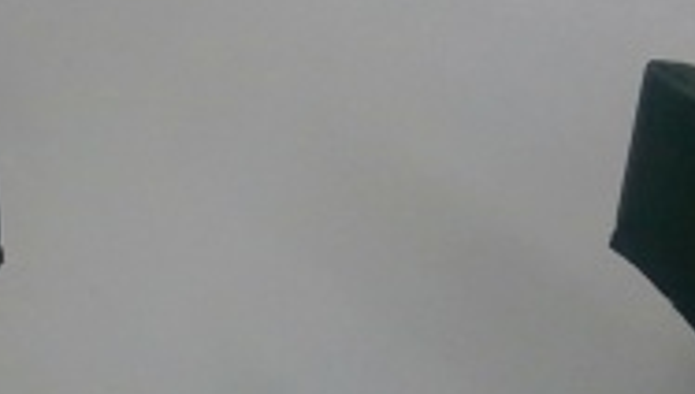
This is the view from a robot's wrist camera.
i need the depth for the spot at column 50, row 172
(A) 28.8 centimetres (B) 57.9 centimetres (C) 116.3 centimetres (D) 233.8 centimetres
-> A
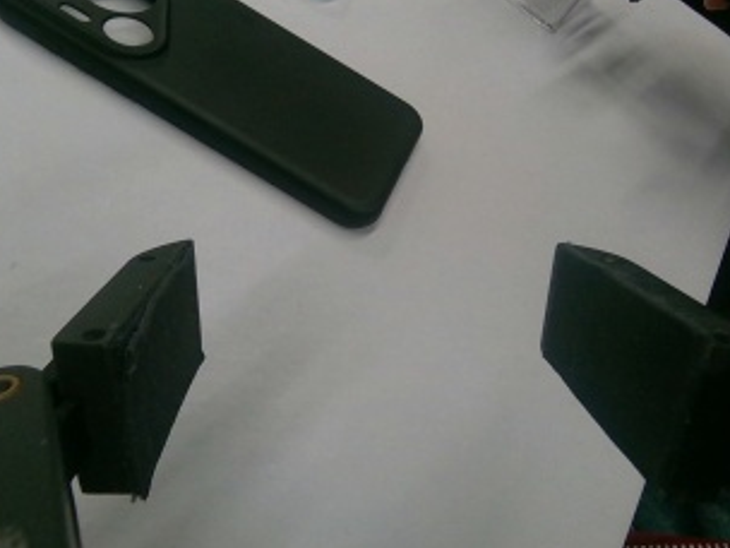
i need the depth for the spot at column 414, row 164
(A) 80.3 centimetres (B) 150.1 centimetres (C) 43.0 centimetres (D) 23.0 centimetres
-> D
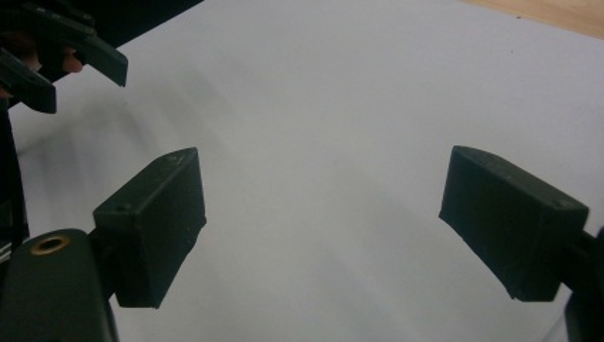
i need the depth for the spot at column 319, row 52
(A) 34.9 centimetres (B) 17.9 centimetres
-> A
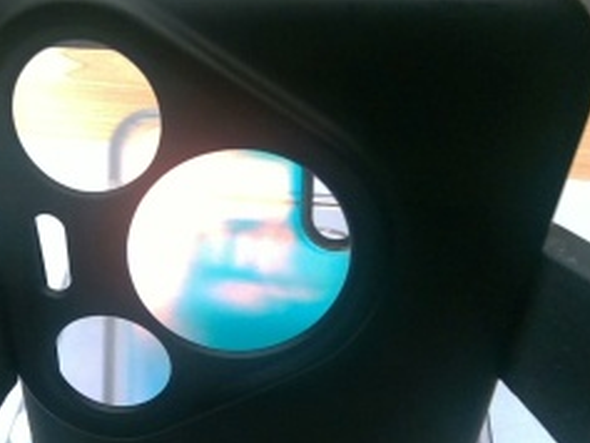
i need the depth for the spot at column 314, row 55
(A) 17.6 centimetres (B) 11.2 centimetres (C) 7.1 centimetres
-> C
